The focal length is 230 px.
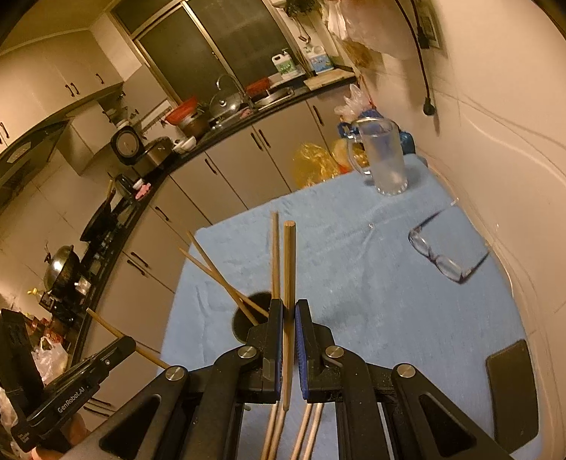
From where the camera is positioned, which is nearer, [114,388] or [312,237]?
[312,237]

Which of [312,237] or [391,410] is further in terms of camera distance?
[312,237]

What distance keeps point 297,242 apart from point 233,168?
3.865ft

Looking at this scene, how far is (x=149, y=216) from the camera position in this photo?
123.8 centimetres

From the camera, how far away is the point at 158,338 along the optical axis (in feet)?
3.270

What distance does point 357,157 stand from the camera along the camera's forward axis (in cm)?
81.5

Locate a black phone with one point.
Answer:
[512,388]

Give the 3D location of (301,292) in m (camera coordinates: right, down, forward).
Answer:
(0.032, 0.111, 0.402)

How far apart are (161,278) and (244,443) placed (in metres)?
1.143

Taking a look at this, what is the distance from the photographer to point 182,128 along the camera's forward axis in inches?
63.10

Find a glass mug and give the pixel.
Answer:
(388,158)

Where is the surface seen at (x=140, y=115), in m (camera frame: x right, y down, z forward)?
(-1.276, -1.052, 1.617)

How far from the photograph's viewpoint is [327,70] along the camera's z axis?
1.365 m

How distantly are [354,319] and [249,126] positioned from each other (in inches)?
51.31

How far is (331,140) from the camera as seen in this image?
139.3 cm

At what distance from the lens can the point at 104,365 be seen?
0.418ft

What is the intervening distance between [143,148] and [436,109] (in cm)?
189.5

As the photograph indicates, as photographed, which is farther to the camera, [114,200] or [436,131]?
[114,200]

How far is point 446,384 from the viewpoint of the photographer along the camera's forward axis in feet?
0.625
